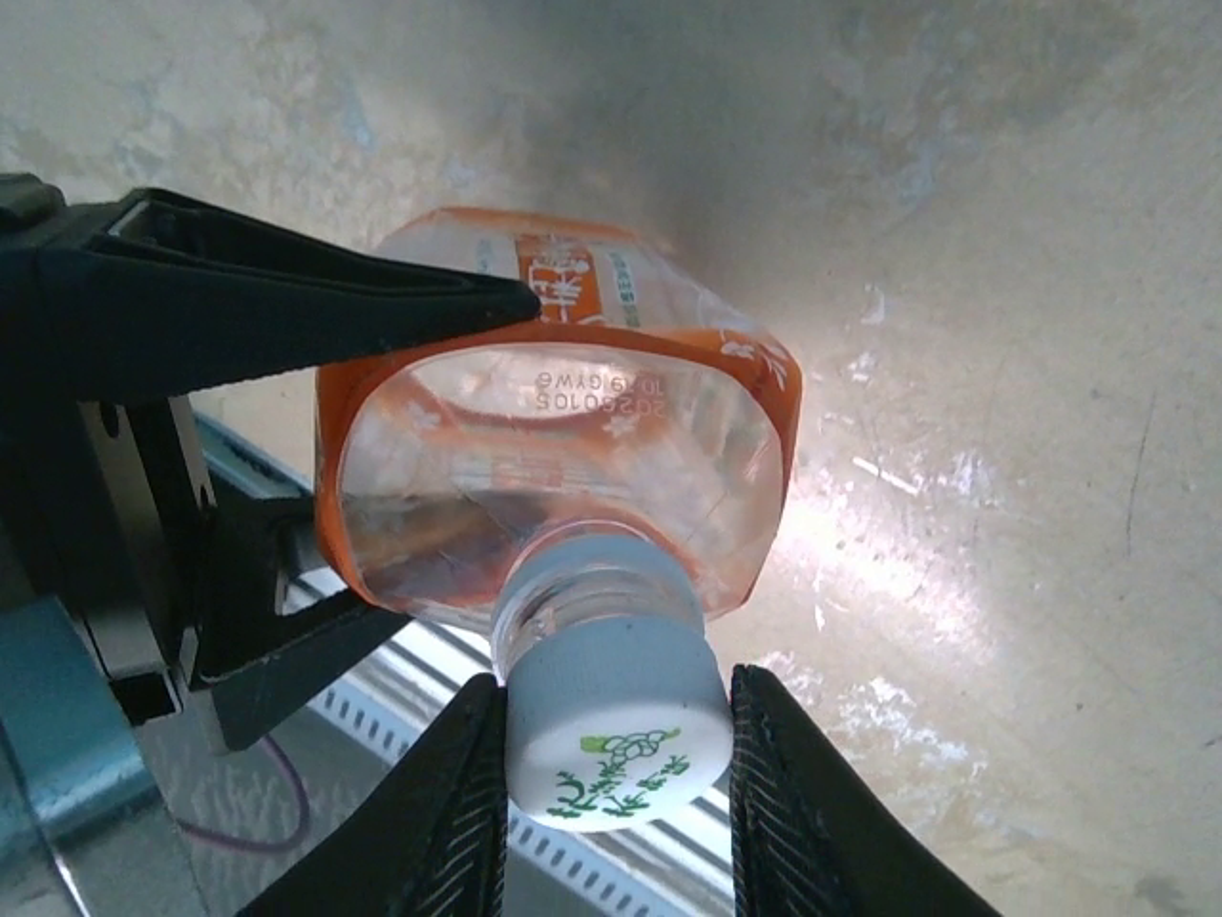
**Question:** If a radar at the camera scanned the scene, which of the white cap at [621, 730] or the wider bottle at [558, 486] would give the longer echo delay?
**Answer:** The wider bottle

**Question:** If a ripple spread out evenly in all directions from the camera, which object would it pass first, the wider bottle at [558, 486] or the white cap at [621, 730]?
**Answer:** The white cap

